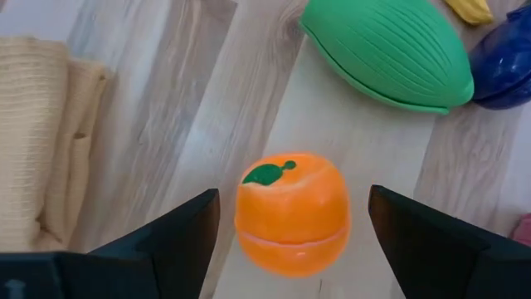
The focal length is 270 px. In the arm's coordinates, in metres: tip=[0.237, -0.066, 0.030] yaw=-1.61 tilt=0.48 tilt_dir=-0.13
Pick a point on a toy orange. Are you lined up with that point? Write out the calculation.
Toy orange: pixel (292, 220)
Going straight down, the gripper lands at: (293, 199)
Offset right in the image ≈ -0.001 m
Offset up in the image ≈ -0.008 m
Image right, in the arm's axes = (cos(yaw), sin(yaw)) = (cos(-1.61), sin(-1.61)) = (-0.039, -0.999)
Image up, in the arm's axes = (-sin(yaw), cos(yaw)) = (0.999, -0.039)
Move = offset right × image right + offset up × image up = -0.001 × (-0.039, -0.999) + (-0.008) × (0.999, -0.039) = (-0.008, 0.001) m
Goal = tip + move = (0.237, -0.066) + (-0.008, 0.001) = (0.229, -0.065) m
Length of the move = √((-0.008)² + 0.001²) = 0.008 m
Lined up (within 0.02 m)? 0.008 < 0.02, so yes
